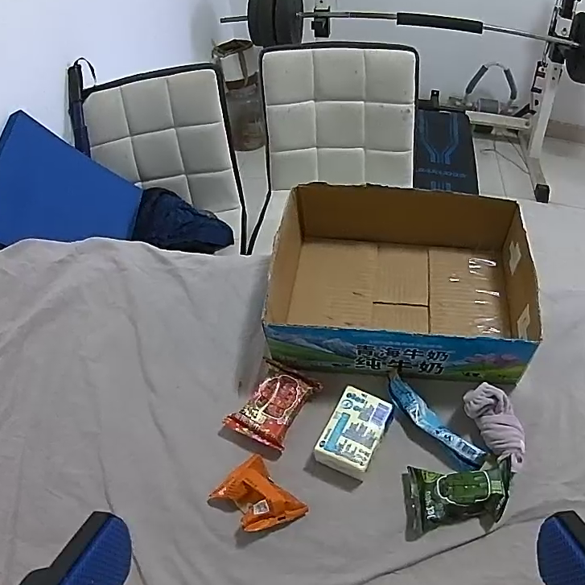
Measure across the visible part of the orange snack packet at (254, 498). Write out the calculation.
True size ≈ 6.9 cm
Endpoints: (231, 473), (279, 526)
Size in pixels = √((279 − 231)² + (526 − 473)²) = 72 px
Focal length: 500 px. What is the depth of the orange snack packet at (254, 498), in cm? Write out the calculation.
Distance = focal length × true size ÷ size in pixels = 500 × 6.9 ÷ 72 = 47.9 cm
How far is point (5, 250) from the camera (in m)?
0.653
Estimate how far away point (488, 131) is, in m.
1.902
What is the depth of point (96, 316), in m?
0.597
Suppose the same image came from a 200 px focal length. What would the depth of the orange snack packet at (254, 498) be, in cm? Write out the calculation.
Distance = focal length × true size ÷ size in pixels = 200 × 6.9 ÷ 72 = 19.2 cm
